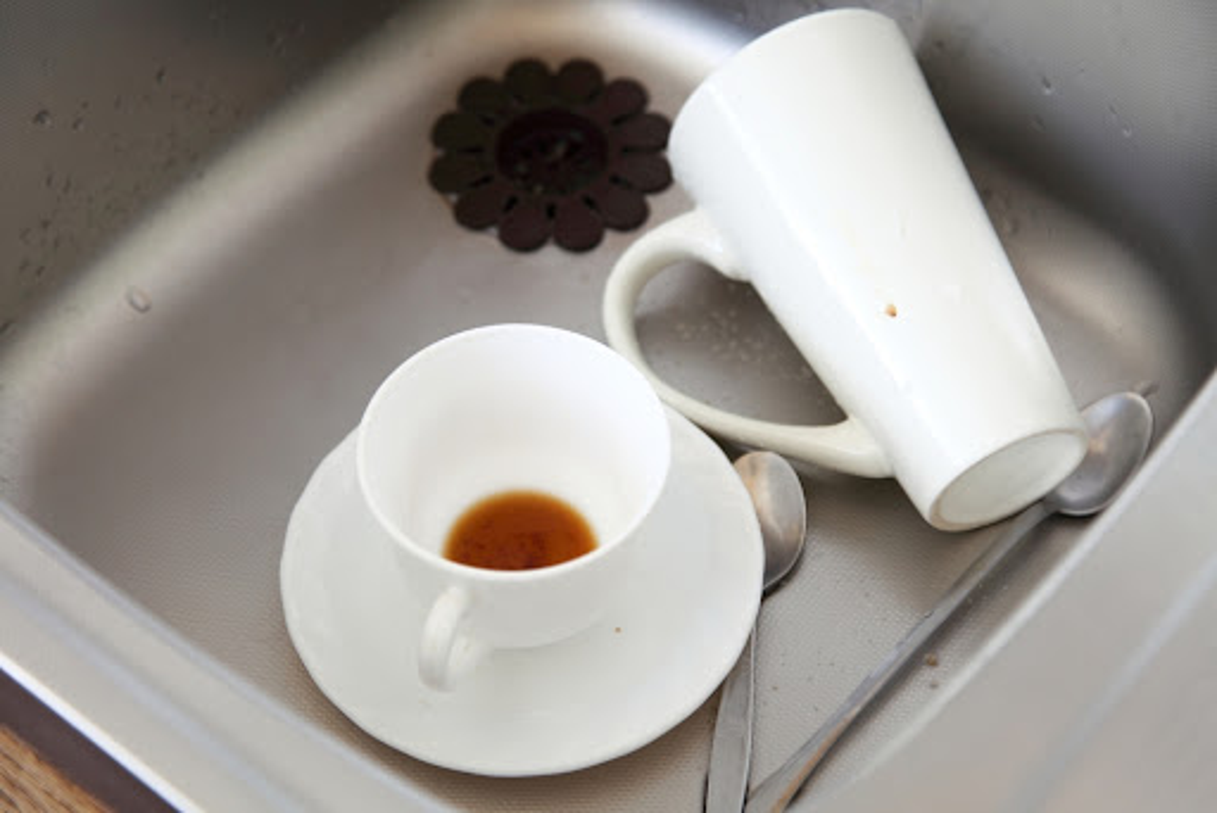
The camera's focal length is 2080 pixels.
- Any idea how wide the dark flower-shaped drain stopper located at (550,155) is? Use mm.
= 77
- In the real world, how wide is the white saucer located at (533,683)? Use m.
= 0.123
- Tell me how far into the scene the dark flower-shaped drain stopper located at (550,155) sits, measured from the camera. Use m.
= 0.713
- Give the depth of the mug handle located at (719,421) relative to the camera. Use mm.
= 616
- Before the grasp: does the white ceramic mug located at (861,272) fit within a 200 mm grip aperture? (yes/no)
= Yes
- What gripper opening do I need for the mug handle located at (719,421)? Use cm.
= 4.4
